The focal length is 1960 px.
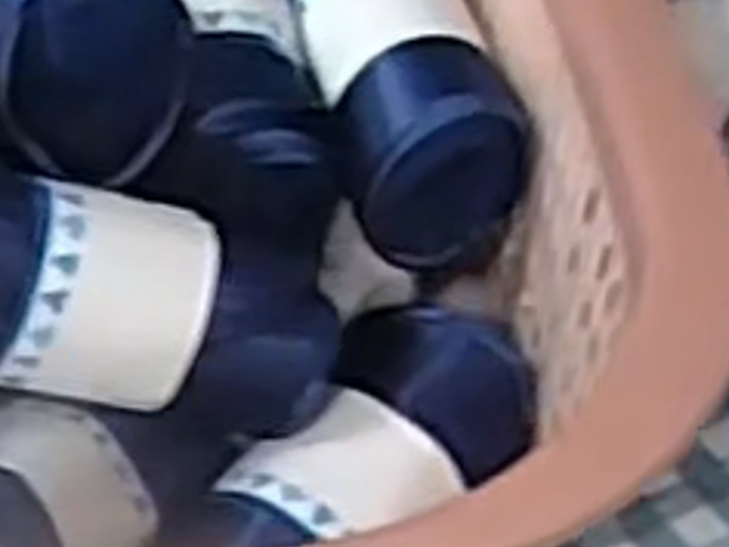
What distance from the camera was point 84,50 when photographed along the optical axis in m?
0.387

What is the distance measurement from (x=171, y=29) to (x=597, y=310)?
10.3 cm

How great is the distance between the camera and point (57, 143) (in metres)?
0.388

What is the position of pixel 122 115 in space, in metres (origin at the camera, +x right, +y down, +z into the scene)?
(-0.049, -0.032, 0.395)

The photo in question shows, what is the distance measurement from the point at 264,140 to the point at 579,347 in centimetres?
7.8

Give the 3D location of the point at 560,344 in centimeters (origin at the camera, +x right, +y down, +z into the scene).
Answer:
(4.0, 1.5, 40.4)

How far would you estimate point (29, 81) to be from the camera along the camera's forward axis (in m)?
0.383

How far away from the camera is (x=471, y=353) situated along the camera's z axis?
16.34 inches

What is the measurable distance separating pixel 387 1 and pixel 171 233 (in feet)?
0.292

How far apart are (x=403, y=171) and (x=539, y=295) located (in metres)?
0.043

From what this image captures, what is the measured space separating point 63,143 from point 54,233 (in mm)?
34

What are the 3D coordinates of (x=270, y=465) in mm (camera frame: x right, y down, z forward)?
(-19, 38, 394)

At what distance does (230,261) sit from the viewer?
380 mm

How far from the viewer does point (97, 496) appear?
385 mm

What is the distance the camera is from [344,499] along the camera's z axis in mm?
389

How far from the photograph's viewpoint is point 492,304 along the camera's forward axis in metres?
0.464

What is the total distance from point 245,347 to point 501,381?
62mm

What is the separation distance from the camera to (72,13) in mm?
385
